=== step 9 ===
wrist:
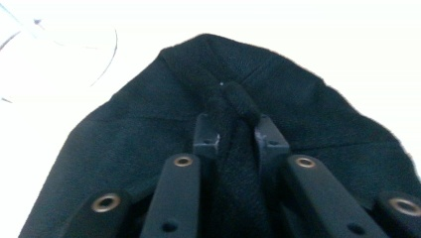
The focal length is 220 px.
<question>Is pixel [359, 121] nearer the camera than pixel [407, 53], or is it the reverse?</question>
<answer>It looks like pixel [359, 121] is nearer.</answer>
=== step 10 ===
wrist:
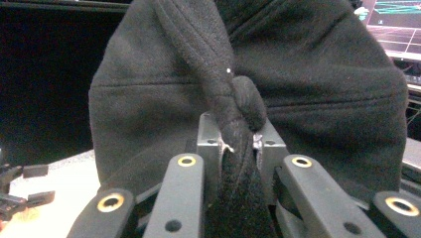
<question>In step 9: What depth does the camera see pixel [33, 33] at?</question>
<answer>24.9 centimetres, roughly.</answer>
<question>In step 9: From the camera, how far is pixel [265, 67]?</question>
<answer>That's 15.4 centimetres.</answer>
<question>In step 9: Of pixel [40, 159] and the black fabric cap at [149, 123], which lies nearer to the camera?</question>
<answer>The nearer one is the black fabric cap at [149, 123].</answer>
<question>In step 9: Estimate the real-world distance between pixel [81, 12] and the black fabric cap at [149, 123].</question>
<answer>Roughly 22.1 centimetres in a straight line.</answer>
